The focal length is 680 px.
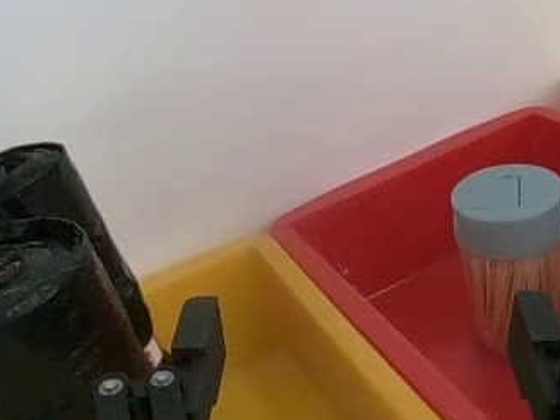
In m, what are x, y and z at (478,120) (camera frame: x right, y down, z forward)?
(0.119, -0.053, 0.397)

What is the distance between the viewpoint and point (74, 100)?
0.306m

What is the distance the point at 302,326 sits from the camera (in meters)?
0.305

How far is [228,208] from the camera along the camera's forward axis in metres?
0.350

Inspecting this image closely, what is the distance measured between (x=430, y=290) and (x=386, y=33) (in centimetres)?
14.4

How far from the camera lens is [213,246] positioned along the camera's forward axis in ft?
1.157

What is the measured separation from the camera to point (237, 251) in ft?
1.140

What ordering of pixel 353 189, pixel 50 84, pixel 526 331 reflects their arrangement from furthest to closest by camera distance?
1. pixel 353 189
2. pixel 50 84
3. pixel 526 331

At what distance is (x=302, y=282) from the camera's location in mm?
304

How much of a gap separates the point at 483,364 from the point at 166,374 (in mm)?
215

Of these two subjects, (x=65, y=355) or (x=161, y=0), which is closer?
(x=65, y=355)

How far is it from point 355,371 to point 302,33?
17.2 centimetres

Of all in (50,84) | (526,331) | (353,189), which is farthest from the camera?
(353,189)

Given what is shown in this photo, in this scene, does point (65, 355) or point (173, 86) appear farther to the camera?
point (173, 86)

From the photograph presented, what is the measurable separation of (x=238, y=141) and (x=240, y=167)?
0.52 inches

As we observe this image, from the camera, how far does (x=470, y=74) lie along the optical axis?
15.06 inches

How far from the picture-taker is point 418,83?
371mm

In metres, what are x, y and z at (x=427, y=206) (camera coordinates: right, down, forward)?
(0.085, -0.002, 0.382)

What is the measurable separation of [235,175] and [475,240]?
0.125 metres

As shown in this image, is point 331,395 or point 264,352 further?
point 264,352

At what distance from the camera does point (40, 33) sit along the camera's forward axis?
0.963 ft

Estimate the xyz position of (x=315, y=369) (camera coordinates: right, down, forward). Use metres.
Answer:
(0.017, 0.076, 0.320)

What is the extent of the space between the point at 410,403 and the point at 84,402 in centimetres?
10.8
